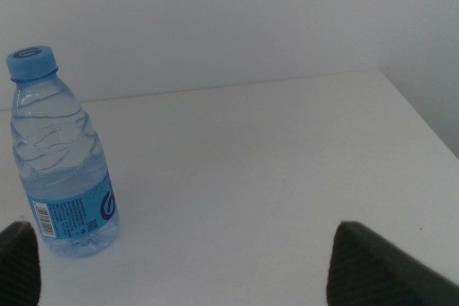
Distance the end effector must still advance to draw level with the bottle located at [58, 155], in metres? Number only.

0.212

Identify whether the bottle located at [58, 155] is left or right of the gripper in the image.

left

